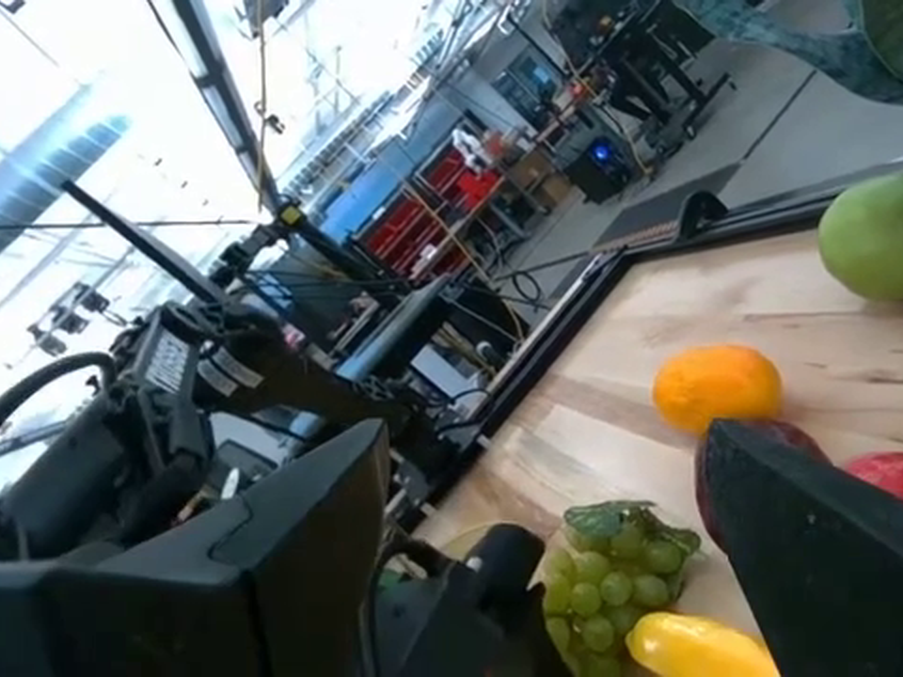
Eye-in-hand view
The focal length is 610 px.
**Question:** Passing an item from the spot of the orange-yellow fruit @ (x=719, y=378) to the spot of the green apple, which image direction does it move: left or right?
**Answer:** right

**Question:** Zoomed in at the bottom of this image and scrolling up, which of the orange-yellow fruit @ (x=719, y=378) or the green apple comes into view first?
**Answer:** the orange-yellow fruit

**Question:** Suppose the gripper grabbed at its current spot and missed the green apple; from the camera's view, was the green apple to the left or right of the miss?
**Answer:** right

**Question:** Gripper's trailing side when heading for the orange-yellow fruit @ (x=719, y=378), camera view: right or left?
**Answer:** left

